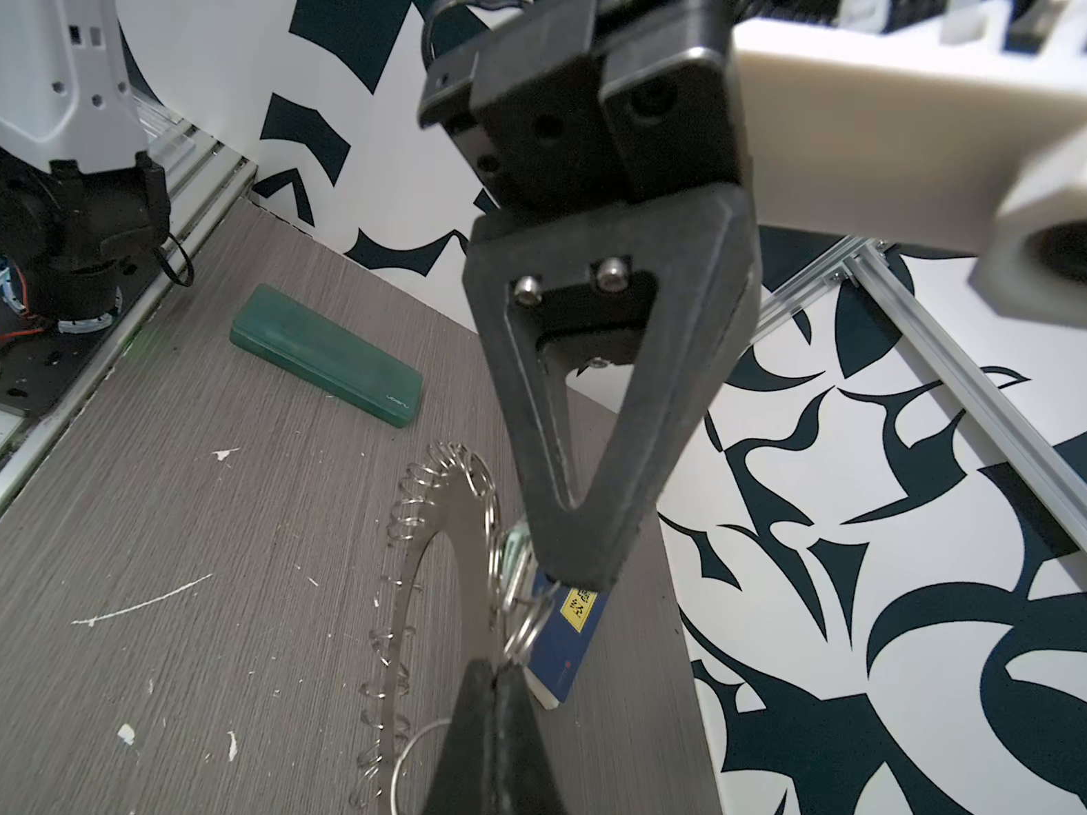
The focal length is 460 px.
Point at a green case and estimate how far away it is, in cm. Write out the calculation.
Position in the image: (286, 334)
Edge pixels: (315, 385), (344, 329)
Apparent size = sqrt((344 - 315)**2 + (385 - 329)**2) = 63 px
Actual size ~ 7.0 cm
Distance from the camera = focal length * actual size / apparent size = 460 * 7.0 / 63 = 51.1 cm
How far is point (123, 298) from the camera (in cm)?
40.9
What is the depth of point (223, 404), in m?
0.420
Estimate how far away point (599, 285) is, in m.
0.102
